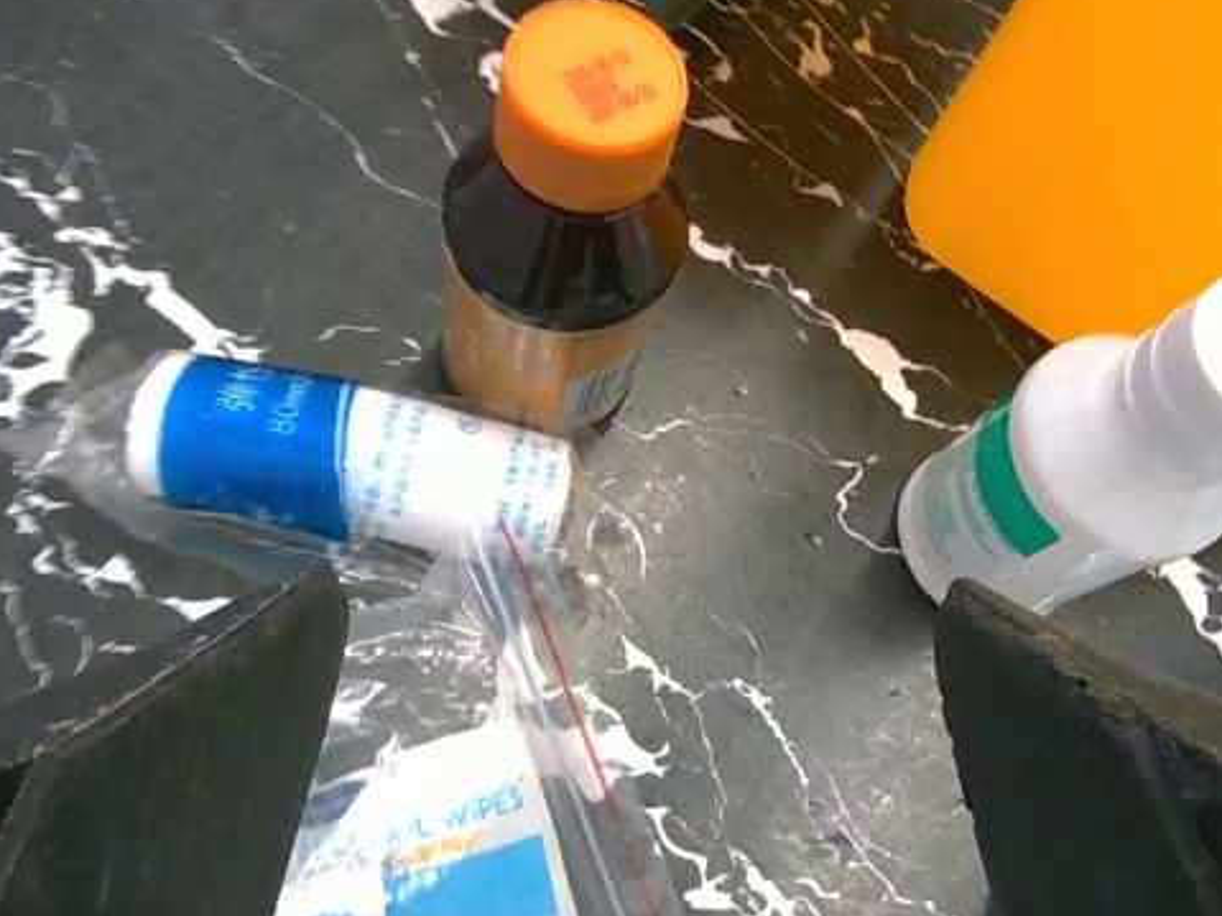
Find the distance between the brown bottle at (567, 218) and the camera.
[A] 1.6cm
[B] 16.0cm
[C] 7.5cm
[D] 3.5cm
B

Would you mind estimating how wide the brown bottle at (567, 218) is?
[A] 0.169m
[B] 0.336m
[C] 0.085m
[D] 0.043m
D

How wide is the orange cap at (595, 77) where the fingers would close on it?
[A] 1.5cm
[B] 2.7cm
B

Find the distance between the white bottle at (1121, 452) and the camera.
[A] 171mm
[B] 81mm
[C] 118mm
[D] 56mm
A

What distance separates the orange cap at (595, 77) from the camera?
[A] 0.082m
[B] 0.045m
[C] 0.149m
C

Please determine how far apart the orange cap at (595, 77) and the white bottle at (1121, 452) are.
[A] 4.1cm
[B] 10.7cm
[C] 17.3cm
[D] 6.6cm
B

